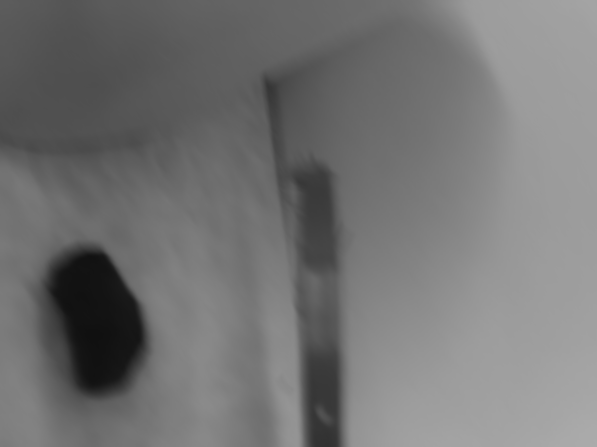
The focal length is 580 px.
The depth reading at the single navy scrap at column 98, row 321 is 22.4 centimeters.
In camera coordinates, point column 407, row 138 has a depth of 42.3 centimeters.
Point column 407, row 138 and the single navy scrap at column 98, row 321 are 27.6 centimeters apart.
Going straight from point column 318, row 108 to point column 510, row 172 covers 17.9 centimeters.
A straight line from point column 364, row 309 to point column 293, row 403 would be 8.6 centimeters long.
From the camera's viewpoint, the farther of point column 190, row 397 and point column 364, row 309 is point column 364, row 309.
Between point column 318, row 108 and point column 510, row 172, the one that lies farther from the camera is point column 318, row 108.
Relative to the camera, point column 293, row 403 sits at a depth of 34.7 centimeters.
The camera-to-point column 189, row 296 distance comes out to 30.2 centimeters.
